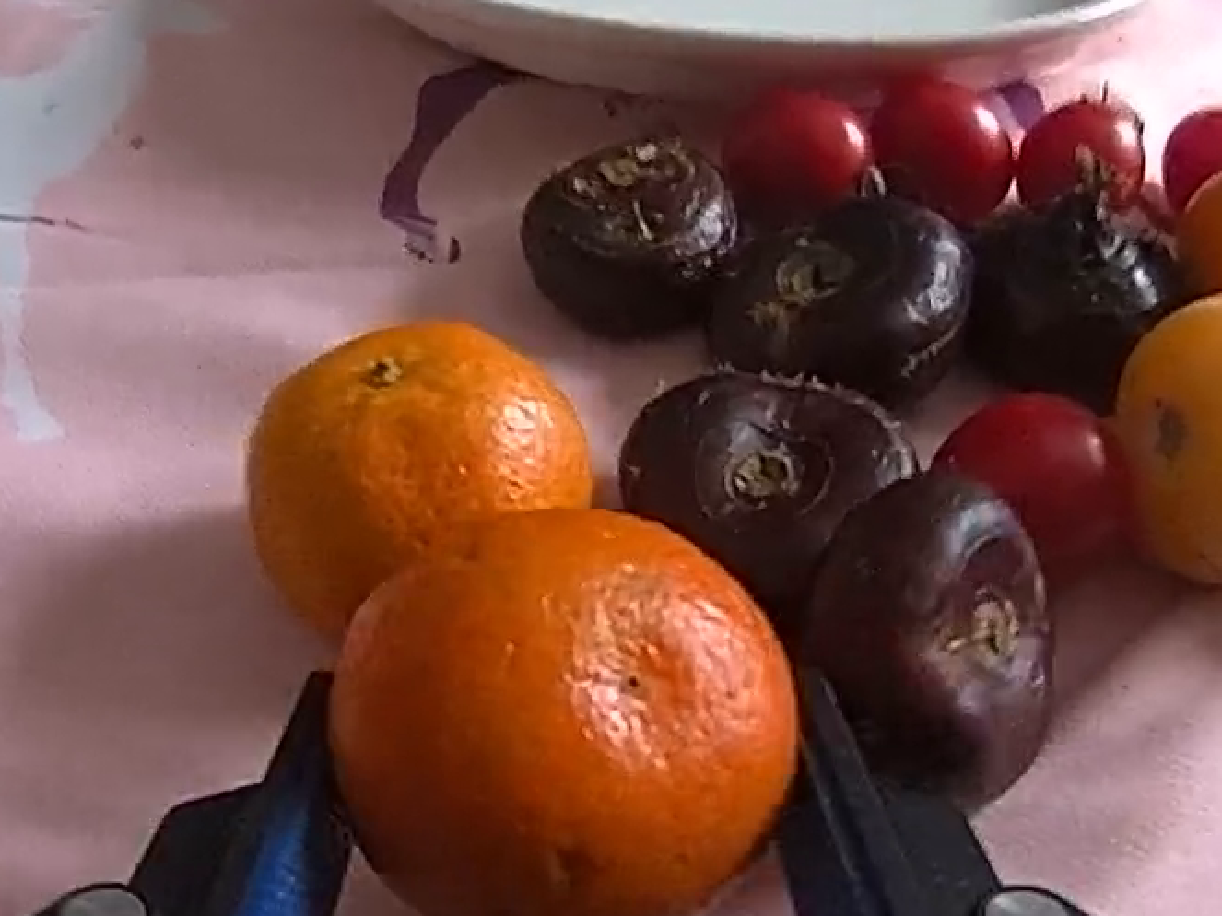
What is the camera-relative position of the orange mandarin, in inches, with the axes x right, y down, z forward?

(0.0, 1.0, 3.8)

